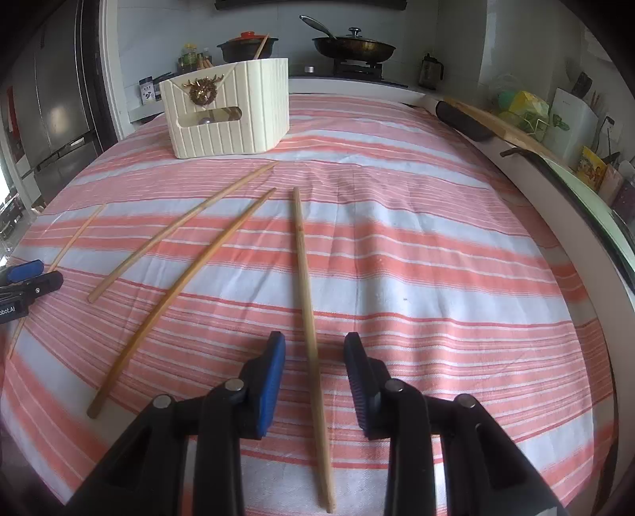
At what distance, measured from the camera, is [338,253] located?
0.549 feet

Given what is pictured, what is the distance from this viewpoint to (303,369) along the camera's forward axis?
11.6 centimetres

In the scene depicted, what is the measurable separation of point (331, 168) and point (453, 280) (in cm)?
17.2

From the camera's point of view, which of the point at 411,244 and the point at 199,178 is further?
the point at 199,178

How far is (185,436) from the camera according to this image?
0.198 feet

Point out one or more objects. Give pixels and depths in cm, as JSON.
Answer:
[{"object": "chopstick", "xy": [307, 302], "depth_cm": 14.2}]

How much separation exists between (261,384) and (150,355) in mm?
86

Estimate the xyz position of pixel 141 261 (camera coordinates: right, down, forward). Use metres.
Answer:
(-0.137, -0.010, 0.160)

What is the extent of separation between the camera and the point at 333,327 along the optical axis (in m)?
0.132

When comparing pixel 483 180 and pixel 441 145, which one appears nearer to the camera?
pixel 483 180

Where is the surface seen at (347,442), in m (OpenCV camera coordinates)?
(0.015, 0.076, 0.091)

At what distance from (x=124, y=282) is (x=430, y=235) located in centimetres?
24.5

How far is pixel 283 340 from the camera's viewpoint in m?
0.115

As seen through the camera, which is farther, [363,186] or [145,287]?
[363,186]

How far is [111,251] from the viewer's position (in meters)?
0.168

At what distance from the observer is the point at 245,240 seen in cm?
17.5

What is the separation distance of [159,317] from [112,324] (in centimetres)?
4.3

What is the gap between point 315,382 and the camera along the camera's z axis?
111 mm
